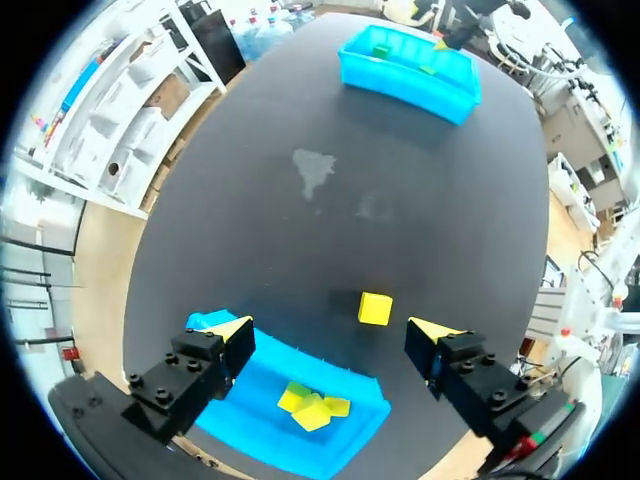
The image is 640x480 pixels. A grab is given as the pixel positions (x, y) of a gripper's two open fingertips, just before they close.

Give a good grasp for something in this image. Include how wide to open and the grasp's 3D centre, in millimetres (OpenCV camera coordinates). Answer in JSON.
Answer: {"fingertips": [[351, 302], [394, 309]], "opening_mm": 52, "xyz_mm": [50, 71, 231]}

